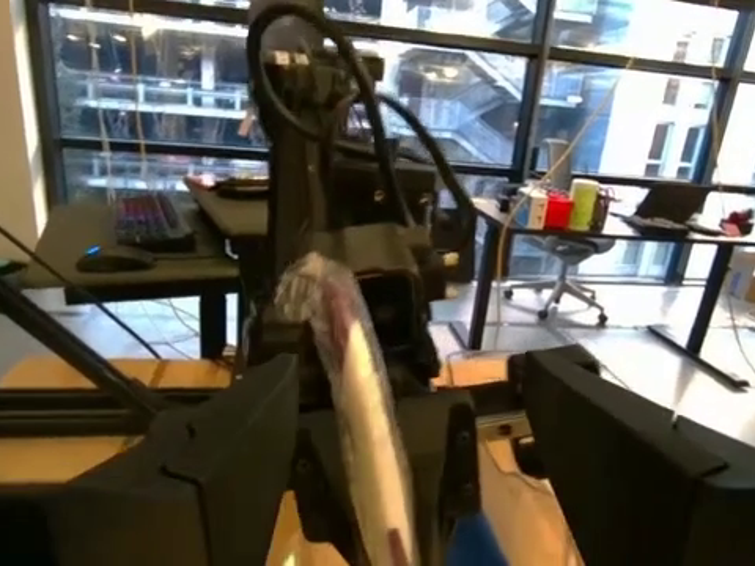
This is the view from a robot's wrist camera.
Is the blue cloth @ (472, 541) still farther away than 14cm along the line the tool tip is pointing?
Yep.

gripper cam: up or down to line up with the blue cloth?
Looks like down.

Do you need to move left to be aligned with the blue cloth?
Nope.

